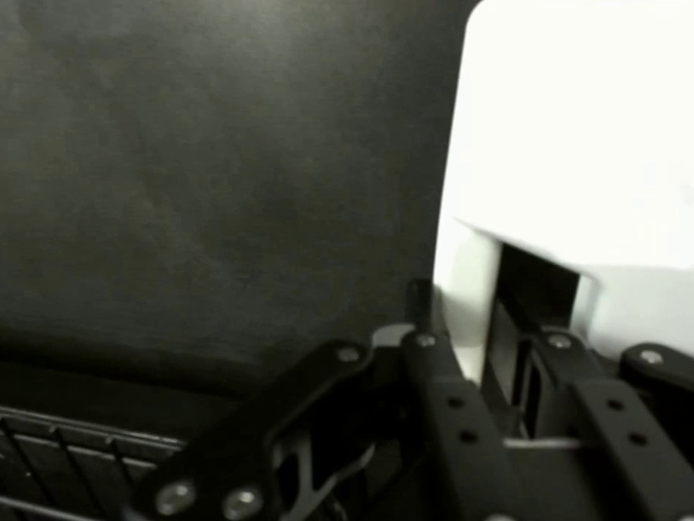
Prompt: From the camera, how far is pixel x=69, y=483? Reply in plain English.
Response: Along the camera's viewing axis, pixel x=69, y=483 is 0.234 m out.

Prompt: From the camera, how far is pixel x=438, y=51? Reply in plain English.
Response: Along the camera's viewing axis, pixel x=438, y=51 is 0.145 m out.

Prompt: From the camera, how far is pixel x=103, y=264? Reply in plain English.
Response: Along the camera's viewing axis, pixel x=103, y=264 is 0.228 m out.

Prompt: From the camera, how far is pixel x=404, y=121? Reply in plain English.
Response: Along the camera's viewing axis, pixel x=404, y=121 is 0.158 m out.

